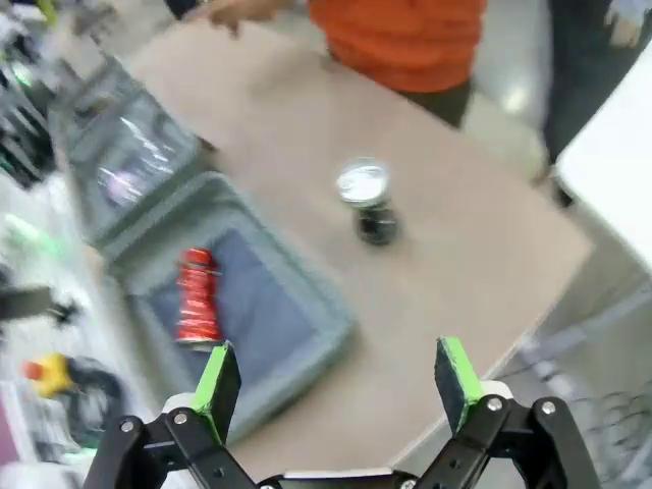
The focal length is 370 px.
distance from camera to the spot at pixel x=175, y=423? I need it in inches. 3.5
The spot at pixel x=345, y=170 is how far from the camera? I need it in inches. 15.1
Distance of the spot at pixel x=246, y=287 from the lens? I need it in inches. 18.4
From where the camera is, is the spot at pixel x=204, y=120 the more distant one compared to the spot at pixel x=187, y=375? Yes.
